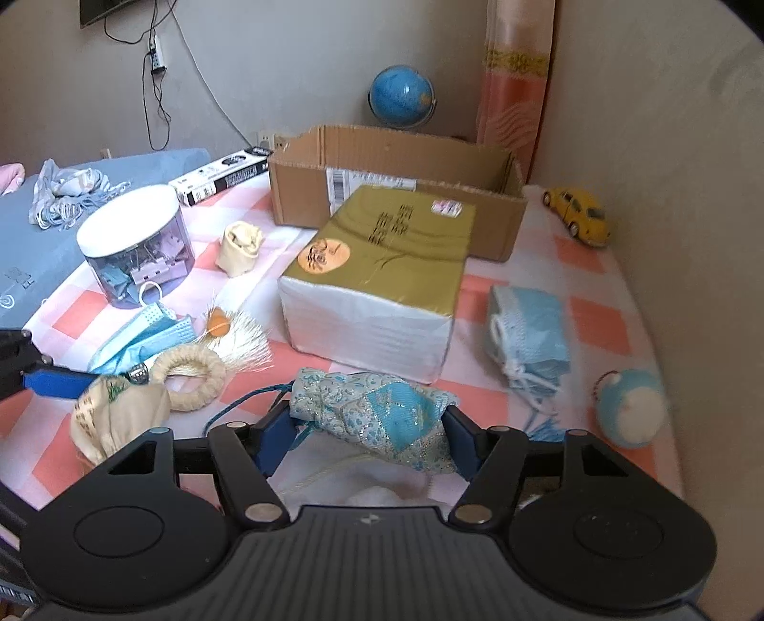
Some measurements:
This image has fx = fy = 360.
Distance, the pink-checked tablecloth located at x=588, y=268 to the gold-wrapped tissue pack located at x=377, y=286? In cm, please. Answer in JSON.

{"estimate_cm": 25.3}

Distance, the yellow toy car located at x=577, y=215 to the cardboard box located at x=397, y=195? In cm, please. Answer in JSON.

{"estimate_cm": 23.3}

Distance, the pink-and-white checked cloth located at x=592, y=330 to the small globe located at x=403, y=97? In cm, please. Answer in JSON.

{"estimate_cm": 94.7}

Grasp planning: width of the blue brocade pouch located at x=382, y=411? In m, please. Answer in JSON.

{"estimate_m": 0.030}

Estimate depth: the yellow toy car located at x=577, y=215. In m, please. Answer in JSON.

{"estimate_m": 0.340}

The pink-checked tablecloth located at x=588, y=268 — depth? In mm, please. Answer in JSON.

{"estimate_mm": 307}

